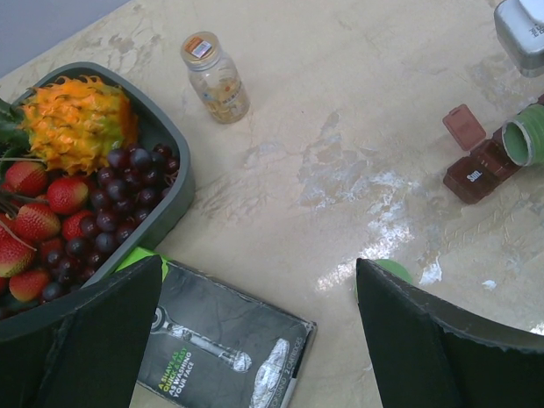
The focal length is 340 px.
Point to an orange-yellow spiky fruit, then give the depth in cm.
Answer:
(78, 123), 33.1 cm

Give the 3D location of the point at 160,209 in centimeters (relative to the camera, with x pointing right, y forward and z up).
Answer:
(-10.1, 31.1, -0.5)

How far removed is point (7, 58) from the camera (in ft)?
1.688

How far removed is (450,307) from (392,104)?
1.067ft

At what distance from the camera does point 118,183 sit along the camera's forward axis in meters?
0.320

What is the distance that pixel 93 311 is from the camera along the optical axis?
0.091m

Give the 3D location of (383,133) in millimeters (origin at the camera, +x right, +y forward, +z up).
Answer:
(119, 363, 75)

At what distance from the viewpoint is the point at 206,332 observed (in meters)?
0.274

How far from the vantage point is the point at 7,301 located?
0.354 m

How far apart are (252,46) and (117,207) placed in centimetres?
26.7

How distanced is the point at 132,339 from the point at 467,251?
29.3 cm

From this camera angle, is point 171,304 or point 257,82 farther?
point 257,82

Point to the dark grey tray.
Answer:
[170,140]

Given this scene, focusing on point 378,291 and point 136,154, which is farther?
point 136,154

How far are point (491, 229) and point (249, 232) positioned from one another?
229 mm

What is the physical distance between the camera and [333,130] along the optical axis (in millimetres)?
377

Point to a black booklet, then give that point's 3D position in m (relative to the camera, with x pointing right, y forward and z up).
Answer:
(223, 347), at (-0.038, 0.268, -0.113)

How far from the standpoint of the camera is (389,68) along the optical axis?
1.281 ft

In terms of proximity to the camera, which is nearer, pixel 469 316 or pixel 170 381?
pixel 469 316

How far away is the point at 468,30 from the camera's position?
387 mm
